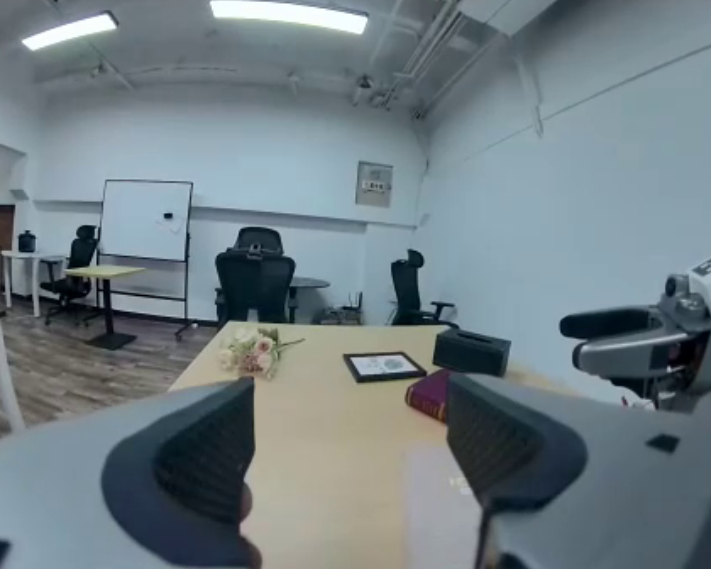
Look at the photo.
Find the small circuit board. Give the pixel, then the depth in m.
I can't see the small circuit board here.
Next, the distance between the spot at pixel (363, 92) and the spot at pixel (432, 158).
1.22 m
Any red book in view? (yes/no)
Yes
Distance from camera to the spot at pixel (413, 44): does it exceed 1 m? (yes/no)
Yes
